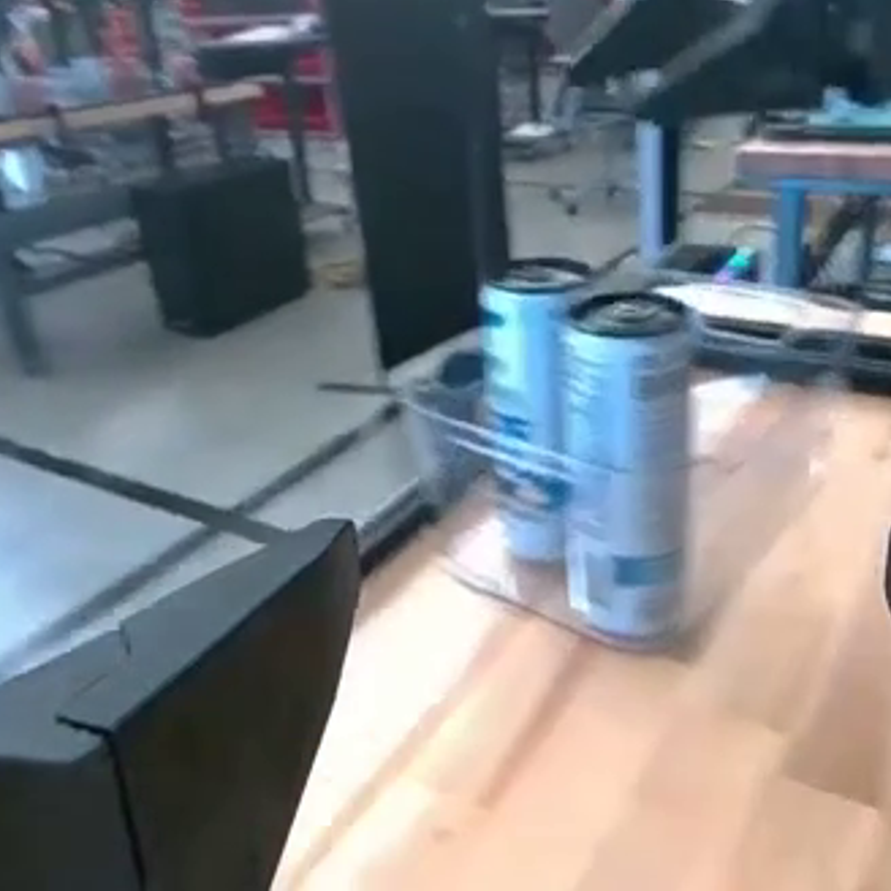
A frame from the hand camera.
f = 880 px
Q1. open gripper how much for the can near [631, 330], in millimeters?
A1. My estimate is 49 millimeters.

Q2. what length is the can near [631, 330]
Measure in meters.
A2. It's 0.159 meters long.

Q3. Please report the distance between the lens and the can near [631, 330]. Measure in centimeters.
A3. That's 36.4 centimeters.

